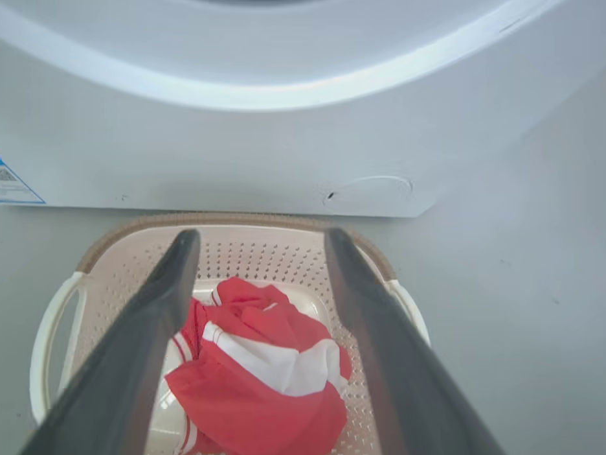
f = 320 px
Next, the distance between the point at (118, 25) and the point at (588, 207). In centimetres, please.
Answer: ~86.0 centimetres
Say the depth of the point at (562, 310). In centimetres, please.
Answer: Maybe 55.9 centimetres.
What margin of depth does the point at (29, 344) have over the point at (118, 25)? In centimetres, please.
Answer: Close to 14.2 centimetres.
